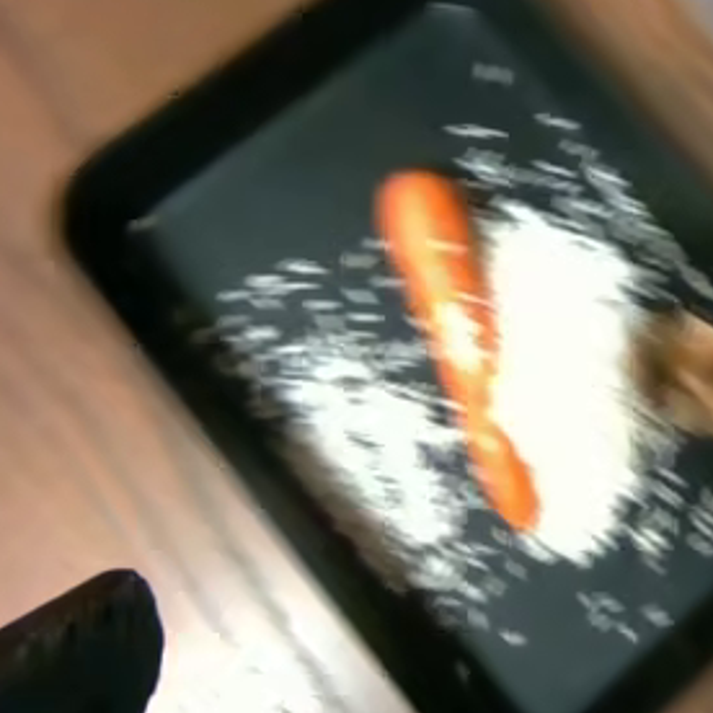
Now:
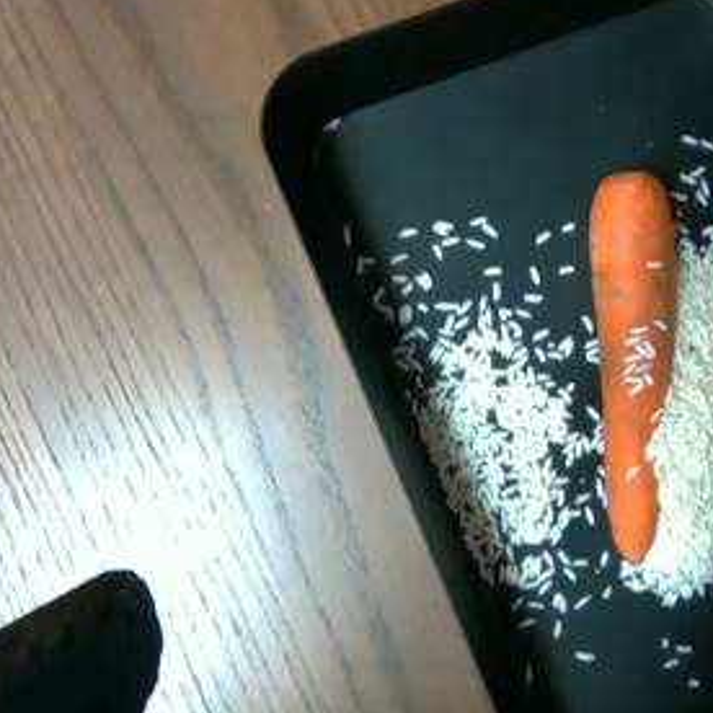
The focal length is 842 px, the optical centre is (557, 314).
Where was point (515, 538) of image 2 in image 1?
[411, 543]
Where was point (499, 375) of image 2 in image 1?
[355, 397]
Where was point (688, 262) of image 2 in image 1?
[494, 238]
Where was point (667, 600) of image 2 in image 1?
[576, 558]
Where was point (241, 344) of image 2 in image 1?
[115, 439]
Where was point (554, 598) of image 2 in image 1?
[466, 590]
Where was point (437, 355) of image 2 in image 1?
[289, 395]
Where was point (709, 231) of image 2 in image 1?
[507, 205]
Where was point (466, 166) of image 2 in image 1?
[269, 220]
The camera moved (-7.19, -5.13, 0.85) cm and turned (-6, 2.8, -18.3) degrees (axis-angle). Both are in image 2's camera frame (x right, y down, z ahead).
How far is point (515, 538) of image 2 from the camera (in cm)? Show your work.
Match in image 1: (411, 543)
Lens distortion: small
With the camera's turn undone = (411, 543) rotated by (6, -2.8, 18.3) degrees = (322, 391)
Disparity in x = 322 - 515 = -193 px
Pixels from centre = 322 - 557 = -235 px
Depth = (focal length * move right - pixels from centre * move ahead) / disparity = (842 * (-7.19) - (-235) * 0.85) / (-193) = (-6053.98 - (-199.75)) / (-193) = -5854.23 / (-193) = 30.3 cm
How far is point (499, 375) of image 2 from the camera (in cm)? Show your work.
Match in image 1: (355, 397)
Lens distortion: small
With the camera's turn undone = (355, 397) rotated by (6, -2.8, 18.3) degrees = (310, 236)
Disparity in x = 310 - 499 = -189 px
Pixels from centre = 310 - 557 = -247 px
Depth = (focal length * move right - pixels from centre * move ahead) / disparity = (842 * (-7.19) - (-247) * 0.85) / (-189) = (-6053.98 - (-209.95)) / (-189) = -5844.03 / (-189) = 30.9 cm
